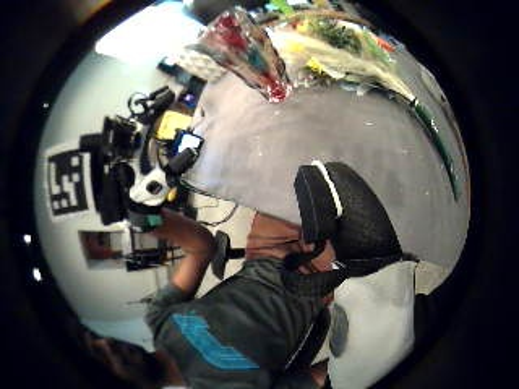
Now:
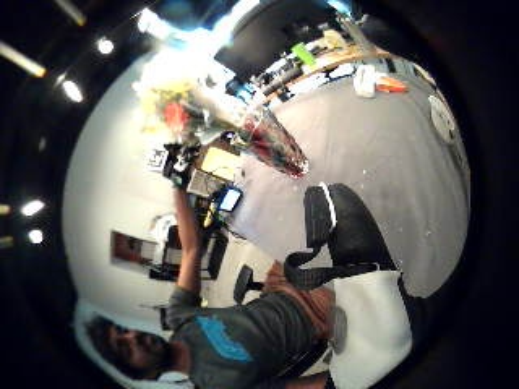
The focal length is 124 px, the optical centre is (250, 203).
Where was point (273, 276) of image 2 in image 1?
[256, 239]
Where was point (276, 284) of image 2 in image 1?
[261, 249]
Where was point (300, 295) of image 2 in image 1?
hidden
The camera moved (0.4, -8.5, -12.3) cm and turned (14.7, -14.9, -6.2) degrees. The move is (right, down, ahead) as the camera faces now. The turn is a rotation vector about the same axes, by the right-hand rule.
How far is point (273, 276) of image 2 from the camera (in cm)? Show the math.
Same point in image 1: (256, 239)
Lens distortion: too large to triangulate
Depth by eye ≈ 51.6 cm
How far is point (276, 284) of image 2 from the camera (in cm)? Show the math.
Same point in image 1: (261, 249)
Lens distortion: too large to triangulate
Depth by eye ≈ 47.2 cm
